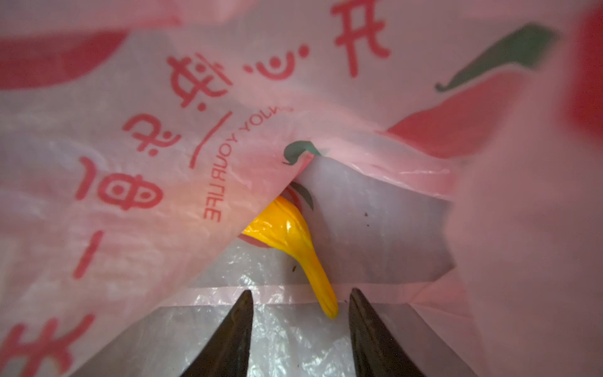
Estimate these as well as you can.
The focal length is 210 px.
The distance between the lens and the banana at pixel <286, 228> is 0.126 meters.
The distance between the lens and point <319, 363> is 0.117 meters.
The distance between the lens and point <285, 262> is 0.128 meters.
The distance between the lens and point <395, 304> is 0.120 meters.
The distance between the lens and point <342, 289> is 0.124 meters.
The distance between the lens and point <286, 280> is 0.126 meters.
